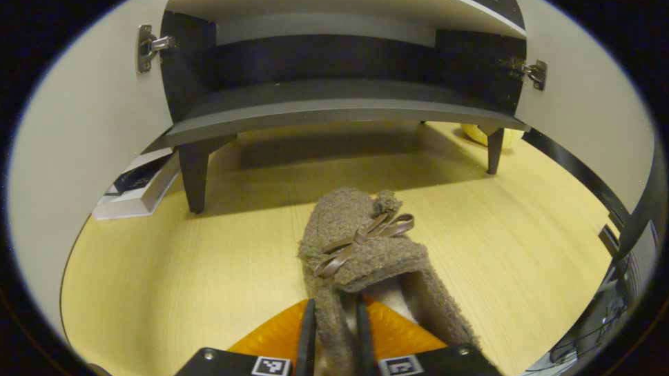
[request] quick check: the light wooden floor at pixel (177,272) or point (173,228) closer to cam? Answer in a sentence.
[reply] Of point (173,228) and the light wooden floor at pixel (177,272), the one nearer the lens is the light wooden floor at pixel (177,272).
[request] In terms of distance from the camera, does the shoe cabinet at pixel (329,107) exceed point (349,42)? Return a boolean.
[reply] False
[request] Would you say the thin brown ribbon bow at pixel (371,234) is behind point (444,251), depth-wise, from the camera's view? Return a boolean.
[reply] False
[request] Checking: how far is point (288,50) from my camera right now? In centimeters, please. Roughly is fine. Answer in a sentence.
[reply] From the viewpoint of this photo, point (288,50) is 35 cm away.
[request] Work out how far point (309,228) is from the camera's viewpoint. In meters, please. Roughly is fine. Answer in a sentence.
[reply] The estimated depth of point (309,228) from the camera is 0.17 m.
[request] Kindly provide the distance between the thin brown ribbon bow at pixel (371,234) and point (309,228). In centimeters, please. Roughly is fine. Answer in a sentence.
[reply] The segment joining the thin brown ribbon bow at pixel (371,234) and point (309,228) has a length of 6 cm.
